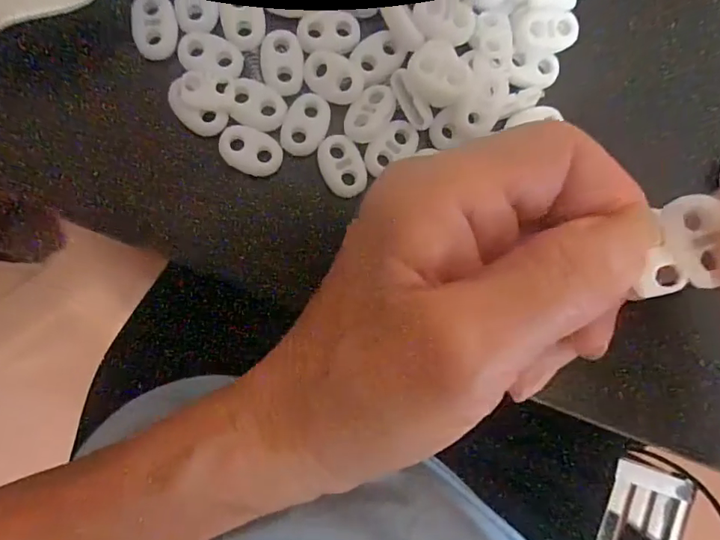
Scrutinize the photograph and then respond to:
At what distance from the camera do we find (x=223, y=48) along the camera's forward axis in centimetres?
17.4

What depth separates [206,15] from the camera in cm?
17.5

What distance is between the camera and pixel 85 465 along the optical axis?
0.180 m

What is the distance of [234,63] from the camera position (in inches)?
6.91

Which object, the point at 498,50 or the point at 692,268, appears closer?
the point at 692,268

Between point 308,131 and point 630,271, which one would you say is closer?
point 630,271

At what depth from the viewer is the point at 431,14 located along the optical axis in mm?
179

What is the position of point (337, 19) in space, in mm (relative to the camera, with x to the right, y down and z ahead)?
(-8, -89, 181)

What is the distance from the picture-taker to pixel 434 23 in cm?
18.0

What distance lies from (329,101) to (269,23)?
0.119 ft

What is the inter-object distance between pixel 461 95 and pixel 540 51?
0.132ft

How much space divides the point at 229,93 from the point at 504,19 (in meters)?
0.103

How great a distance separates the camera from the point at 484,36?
18.3cm

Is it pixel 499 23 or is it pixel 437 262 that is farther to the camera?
pixel 499 23

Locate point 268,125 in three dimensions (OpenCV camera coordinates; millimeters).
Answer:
(-33, -51, 177)

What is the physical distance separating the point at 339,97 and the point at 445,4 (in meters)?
0.048

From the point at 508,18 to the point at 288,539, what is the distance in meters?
0.225

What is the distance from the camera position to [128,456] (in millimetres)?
190

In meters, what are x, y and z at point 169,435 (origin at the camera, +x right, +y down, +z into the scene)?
(-0.077, 0.066, 0.199)

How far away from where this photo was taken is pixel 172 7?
0.566ft

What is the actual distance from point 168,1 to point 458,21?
0.332ft
